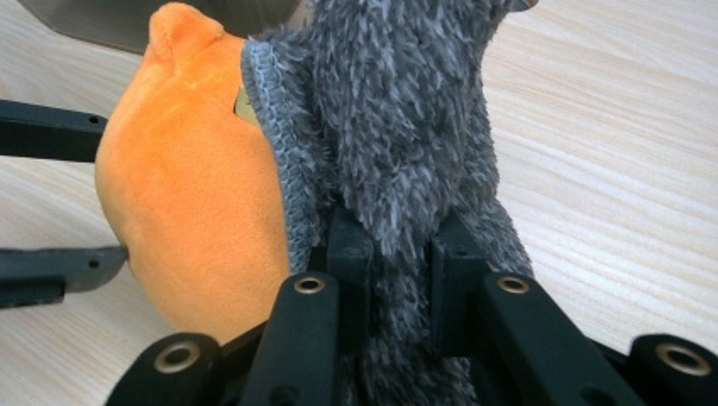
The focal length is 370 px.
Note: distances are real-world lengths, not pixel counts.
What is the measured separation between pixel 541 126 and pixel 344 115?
0.205 metres

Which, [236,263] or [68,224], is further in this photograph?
[68,224]

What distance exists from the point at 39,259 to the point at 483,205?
0.134m

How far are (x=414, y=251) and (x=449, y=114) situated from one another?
0.031m

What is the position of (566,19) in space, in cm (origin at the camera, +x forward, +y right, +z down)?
(28.5, 16.4, -14.5)

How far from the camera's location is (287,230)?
0.090 meters

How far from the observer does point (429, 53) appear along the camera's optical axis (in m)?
0.076

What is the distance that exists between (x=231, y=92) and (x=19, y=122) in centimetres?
8.5

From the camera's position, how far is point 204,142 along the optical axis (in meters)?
0.099

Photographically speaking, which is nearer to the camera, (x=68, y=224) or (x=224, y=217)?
(x=224, y=217)

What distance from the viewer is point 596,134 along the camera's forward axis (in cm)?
23.8

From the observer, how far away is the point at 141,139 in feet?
0.338

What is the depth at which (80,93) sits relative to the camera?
0.872 feet

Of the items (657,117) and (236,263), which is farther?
(657,117)

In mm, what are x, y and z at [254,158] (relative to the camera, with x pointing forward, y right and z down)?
(98, -27, -12)

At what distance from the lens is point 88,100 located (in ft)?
0.862

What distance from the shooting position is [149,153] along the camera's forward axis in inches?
3.99

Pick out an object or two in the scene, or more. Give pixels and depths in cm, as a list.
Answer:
- limp grey cloth [407,110]: 7.8 cm
